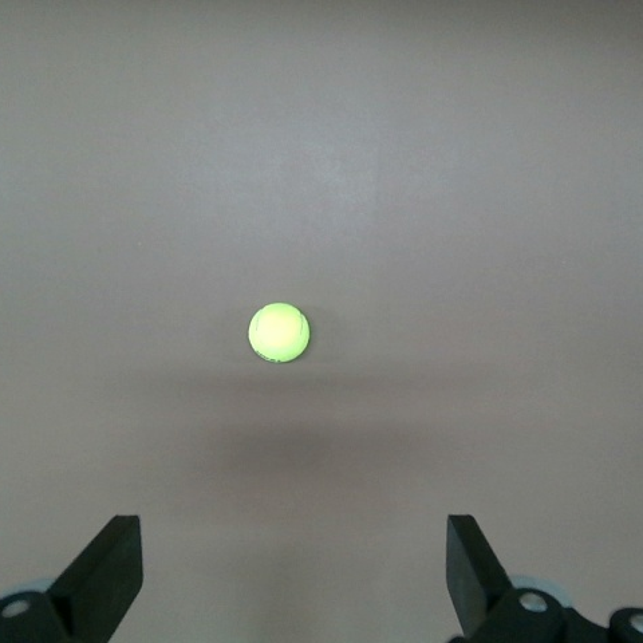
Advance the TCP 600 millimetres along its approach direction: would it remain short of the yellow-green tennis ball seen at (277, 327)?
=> No.
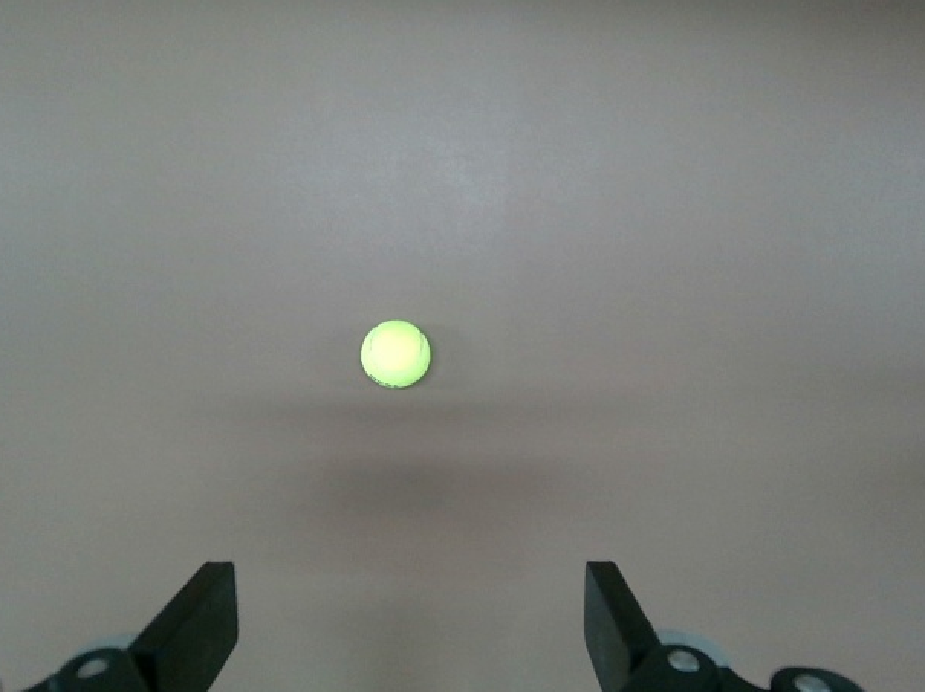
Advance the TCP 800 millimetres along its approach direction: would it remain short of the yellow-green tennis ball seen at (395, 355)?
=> No.
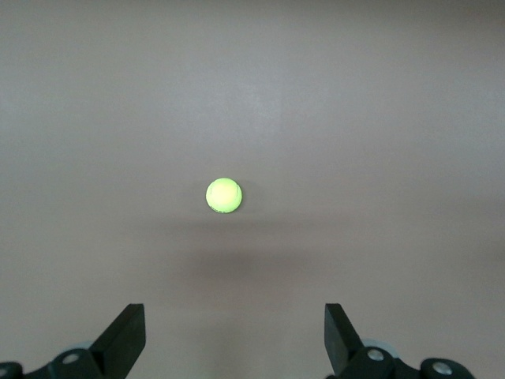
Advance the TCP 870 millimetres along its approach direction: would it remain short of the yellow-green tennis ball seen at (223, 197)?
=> No.
